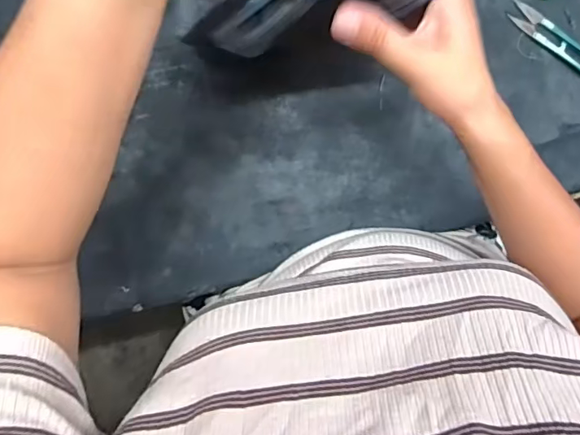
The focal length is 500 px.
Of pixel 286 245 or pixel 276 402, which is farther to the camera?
pixel 286 245

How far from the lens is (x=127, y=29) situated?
24.1 centimetres

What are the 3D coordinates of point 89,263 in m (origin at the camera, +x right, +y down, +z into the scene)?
(-0.164, 0.035, 0.473)

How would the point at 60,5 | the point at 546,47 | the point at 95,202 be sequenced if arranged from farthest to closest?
the point at 546,47
the point at 95,202
the point at 60,5

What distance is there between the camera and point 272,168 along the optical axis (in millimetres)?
460

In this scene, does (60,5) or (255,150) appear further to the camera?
(255,150)

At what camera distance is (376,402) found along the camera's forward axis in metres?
0.23

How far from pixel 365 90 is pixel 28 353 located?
315 mm

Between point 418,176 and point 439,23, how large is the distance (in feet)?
0.67

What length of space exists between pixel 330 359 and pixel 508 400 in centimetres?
8.6

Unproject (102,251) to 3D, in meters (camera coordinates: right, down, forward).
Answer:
(-0.154, 0.026, 0.471)

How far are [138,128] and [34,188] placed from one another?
0.20 metres

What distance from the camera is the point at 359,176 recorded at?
1.491 feet

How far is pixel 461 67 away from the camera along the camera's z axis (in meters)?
0.27

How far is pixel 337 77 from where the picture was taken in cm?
44.7

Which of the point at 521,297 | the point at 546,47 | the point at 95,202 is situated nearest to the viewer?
the point at 521,297

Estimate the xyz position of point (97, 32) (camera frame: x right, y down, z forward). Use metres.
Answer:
(-0.083, -0.084, 0.236)

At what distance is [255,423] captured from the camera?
0.774 feet

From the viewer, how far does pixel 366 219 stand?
458 mm

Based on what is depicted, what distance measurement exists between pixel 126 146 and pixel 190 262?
11.5cm

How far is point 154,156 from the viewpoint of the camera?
18.23 inches

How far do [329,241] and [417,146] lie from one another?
125 mm

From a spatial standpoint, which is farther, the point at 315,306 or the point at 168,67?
the point at 168,67
